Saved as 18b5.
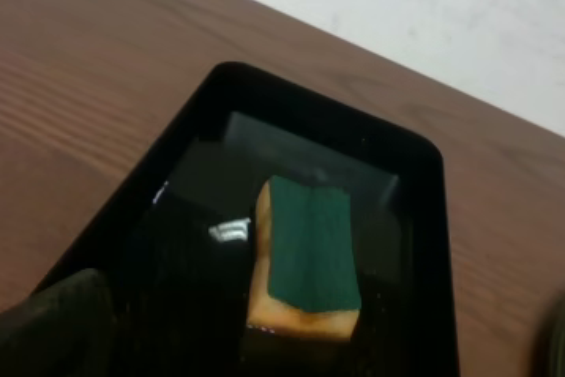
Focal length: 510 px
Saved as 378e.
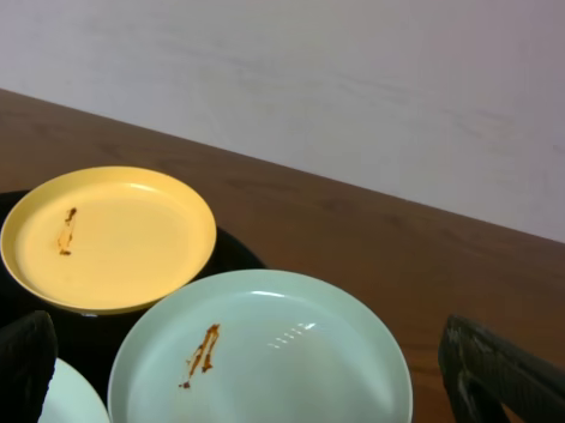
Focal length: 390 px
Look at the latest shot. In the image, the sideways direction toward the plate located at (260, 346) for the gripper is right.
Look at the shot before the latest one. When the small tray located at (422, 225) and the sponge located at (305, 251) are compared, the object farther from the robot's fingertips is the small tray.
